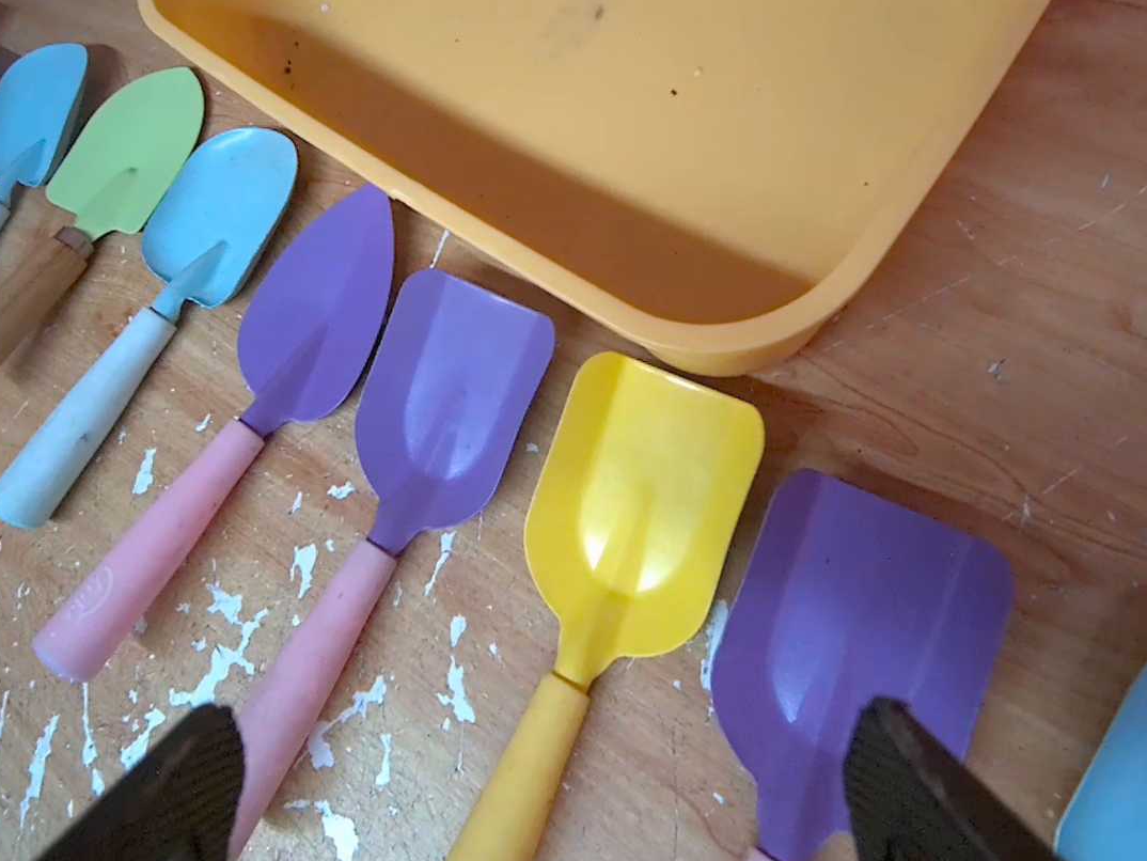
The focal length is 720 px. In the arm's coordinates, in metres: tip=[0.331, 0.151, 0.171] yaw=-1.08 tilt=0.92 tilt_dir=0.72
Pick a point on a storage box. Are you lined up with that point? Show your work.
Storage box: at (739, 355)
Where the gripper would land, going straight down: (684, 710)
Offset right in the picture ≈ 0.029 m
Offset up in the picture ≈ 0.086 m
Picture right, in the arm's axes = (cos(yaw), sin(yaw)) = (cos(-1.08), sin(-1.08)) = (0.471, -0.882)
Picture up, in the arm's axes = (-sin(yaw), cos(yaw)) = (0.882, 0.471)
Move = offset right × picture right + offset up × picture up = 0.029 × (0.471, -0.882) + 0.086 × (0.882, 0.471) = (0.090, 0.015) m
New position = tip + move = (0.331, 0.151) + (0.090, 0.015) = (0.421, 0.166) m
Length of the move = √(0.090² + 0.015²) = 0.091 m
Lined up (within 0.02 m)? 0.091 ≥ 0.02, so no
